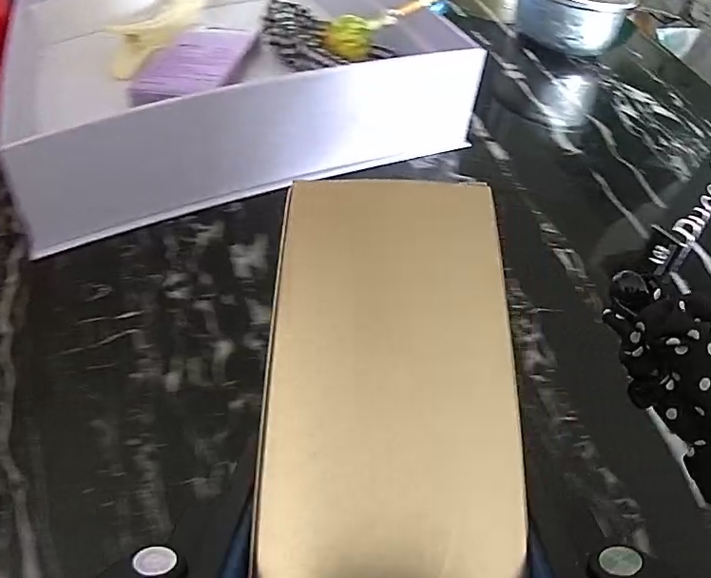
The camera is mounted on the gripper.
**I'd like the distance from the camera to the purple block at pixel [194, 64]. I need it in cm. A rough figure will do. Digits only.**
30

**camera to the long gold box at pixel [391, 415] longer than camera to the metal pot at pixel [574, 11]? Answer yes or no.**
No.

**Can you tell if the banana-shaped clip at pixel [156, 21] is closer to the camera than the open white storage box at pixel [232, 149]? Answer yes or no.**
No.

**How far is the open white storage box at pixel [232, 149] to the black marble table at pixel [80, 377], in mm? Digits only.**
113

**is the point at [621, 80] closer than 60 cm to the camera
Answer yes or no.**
Yes.

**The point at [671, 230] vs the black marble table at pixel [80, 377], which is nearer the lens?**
black marble table at pixel [80, 377]

